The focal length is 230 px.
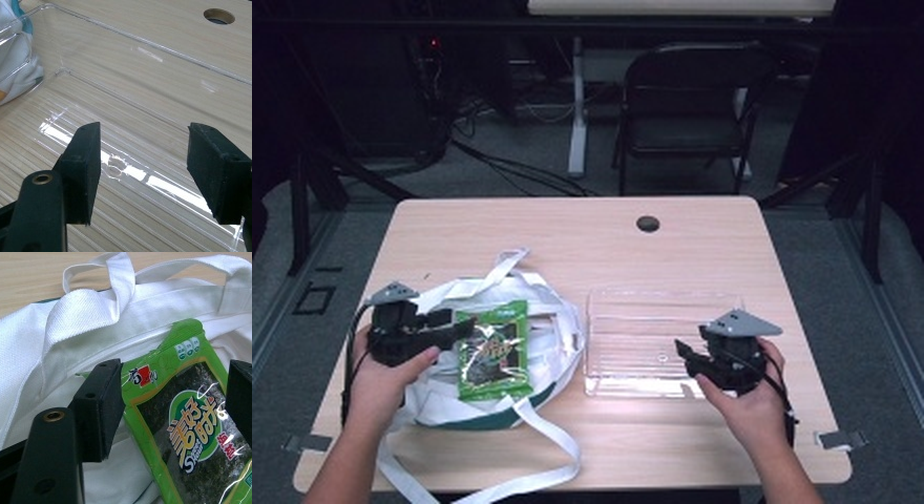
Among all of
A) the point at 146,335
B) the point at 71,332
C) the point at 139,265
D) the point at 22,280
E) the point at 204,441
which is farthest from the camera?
the point at 139,265

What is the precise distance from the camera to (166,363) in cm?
15.4

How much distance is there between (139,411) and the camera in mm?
139

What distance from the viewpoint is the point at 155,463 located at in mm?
137

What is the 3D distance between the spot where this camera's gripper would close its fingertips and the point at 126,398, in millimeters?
39

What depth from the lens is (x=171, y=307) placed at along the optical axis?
18.6cm

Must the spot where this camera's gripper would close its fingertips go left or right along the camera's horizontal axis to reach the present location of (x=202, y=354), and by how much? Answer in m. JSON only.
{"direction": "right", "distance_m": 0.035}

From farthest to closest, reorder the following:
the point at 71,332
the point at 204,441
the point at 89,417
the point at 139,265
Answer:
the point at 139,265 → the point at 204,441 → the point at 71,332 → the point at 89,417

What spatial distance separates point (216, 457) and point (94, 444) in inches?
4.41

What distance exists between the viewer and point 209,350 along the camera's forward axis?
7.14 inches

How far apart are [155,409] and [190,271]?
12.35 inches

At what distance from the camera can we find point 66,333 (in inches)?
4.64

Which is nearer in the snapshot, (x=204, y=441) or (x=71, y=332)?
(x=71, y=332)

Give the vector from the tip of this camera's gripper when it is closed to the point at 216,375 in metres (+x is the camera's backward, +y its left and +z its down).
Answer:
(-0.067, -0.047, -0.004)

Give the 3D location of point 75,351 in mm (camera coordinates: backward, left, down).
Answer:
(-150, 31, -17)

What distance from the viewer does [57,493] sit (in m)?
0.049

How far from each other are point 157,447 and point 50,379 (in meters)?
0.074

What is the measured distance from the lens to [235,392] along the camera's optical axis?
0.322 ft

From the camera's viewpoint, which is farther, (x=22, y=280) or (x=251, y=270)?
(x=22, y=280)

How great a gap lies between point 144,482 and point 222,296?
164mm

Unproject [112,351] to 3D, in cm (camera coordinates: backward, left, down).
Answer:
(-17.3, 0.9, -2.0)

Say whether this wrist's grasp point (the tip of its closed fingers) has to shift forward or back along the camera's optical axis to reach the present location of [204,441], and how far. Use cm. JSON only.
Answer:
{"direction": "forward", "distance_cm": 4.7}

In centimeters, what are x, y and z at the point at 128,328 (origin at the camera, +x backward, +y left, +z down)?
(-17.6, -0.3, -3.8)

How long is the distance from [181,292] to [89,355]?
0.309 feet

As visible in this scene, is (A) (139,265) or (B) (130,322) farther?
(A) (139,265)

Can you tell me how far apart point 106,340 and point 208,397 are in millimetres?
87

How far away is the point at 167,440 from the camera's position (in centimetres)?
14.4
